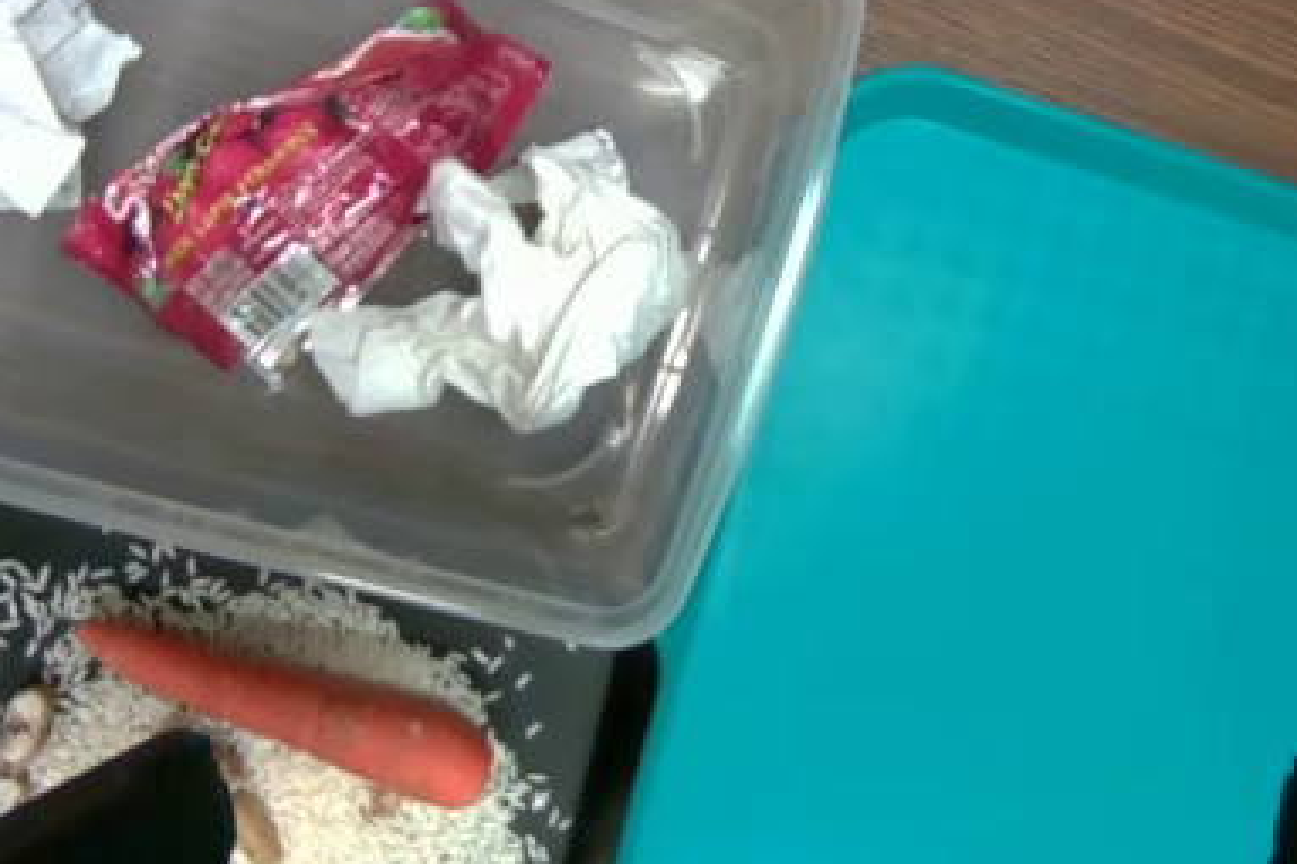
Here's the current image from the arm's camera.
In a left-to-right mirrored copy of this picture, which half holds the red wrapper: left or right?
right
If something struck the teal tray seen at (1102, 553) on its right as seen in the photo, would the teal tray seen at (1102, 553) move toward the edge or the middle of the frame?
the middle
